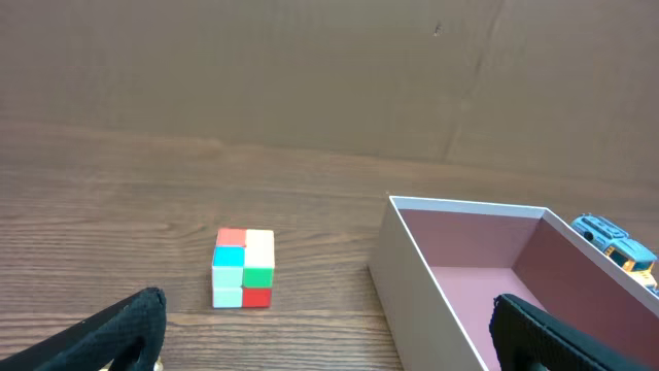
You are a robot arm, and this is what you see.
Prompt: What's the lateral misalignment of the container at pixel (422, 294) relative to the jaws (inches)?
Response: Approximately 2.7 inches to the right.

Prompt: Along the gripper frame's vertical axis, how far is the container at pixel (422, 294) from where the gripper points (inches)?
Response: It's 4.2 inches down in the gripper's frame.

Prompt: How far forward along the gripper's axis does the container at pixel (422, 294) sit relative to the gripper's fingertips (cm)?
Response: I'd say 11.5 centimetres.

